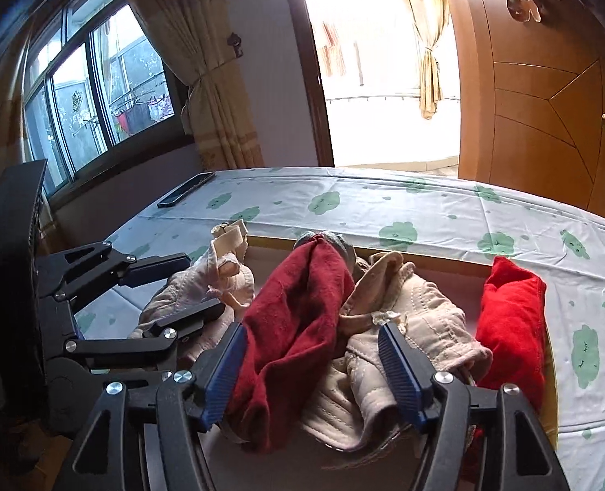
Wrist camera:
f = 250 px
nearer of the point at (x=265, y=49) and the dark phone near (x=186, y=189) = dark phone near (x=186, y=189)
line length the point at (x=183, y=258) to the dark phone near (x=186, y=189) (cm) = 39.3
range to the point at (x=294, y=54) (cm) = 84.5
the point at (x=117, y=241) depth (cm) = 37.9
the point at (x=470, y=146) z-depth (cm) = 105.0
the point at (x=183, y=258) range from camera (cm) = 17.1
